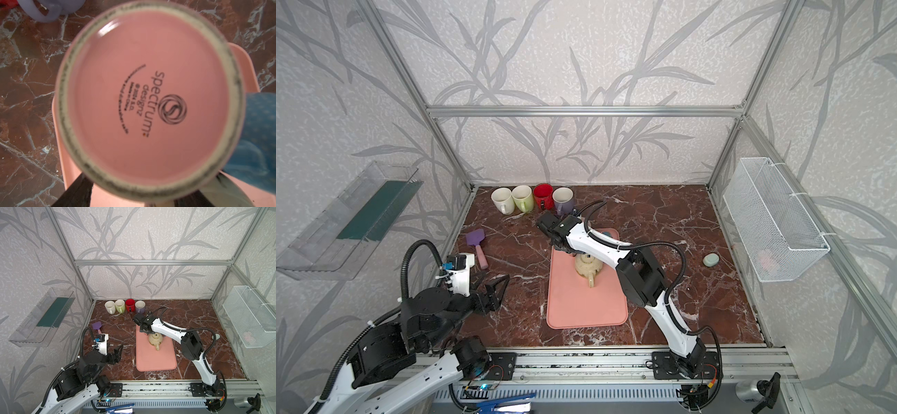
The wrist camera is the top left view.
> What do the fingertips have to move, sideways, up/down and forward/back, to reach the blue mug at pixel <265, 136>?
Right 0.079m / up 0.042m / back 0.010m
